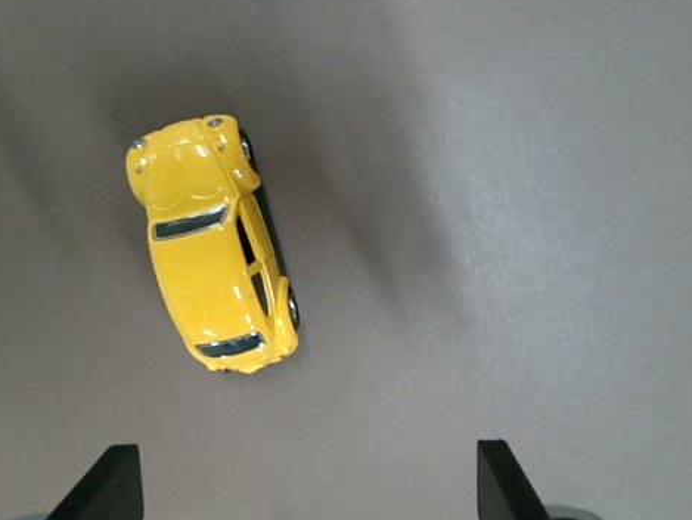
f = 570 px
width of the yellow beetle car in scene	4.9 cm
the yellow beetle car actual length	9.9 cm
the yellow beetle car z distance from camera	20.8 cm
